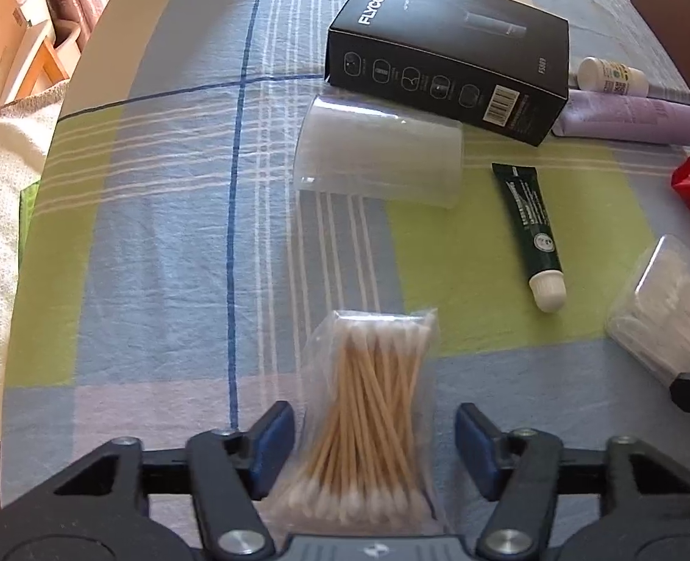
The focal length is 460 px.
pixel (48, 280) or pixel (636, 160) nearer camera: pixel (48, 280)
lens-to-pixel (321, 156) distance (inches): 7.3
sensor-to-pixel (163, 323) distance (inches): 7.2
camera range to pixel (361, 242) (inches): 7.9
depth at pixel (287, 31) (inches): 10.5
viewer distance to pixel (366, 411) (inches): 5.6
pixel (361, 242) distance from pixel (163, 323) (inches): 3.7
